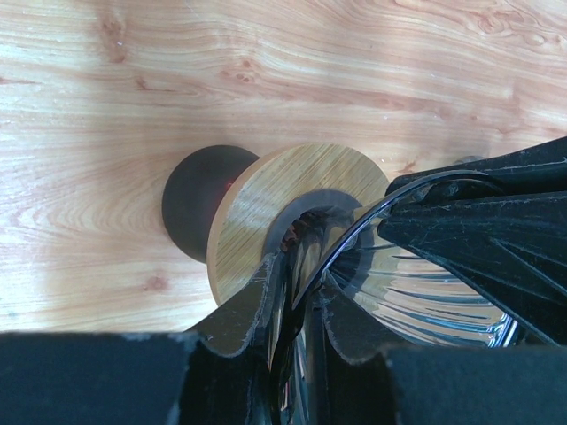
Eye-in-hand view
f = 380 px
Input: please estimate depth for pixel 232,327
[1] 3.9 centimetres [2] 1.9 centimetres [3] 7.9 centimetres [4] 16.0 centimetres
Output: 3
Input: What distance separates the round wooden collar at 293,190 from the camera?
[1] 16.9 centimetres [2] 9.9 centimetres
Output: 1
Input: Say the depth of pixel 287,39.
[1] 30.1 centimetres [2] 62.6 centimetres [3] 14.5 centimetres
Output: 1
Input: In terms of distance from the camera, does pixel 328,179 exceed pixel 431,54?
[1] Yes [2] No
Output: 2
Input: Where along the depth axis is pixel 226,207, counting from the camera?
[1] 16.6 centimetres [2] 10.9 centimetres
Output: 1
